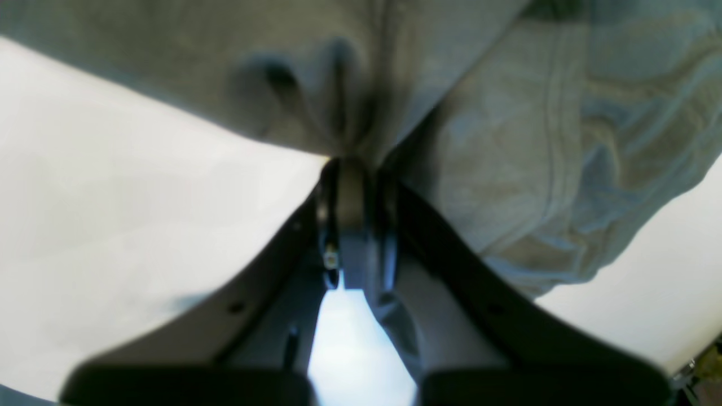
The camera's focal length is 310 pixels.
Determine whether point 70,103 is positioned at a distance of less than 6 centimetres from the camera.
No
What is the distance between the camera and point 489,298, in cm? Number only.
6.1
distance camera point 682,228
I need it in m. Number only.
0.248
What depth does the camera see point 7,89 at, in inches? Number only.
2.9
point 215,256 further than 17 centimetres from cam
No
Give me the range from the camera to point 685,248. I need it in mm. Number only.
276
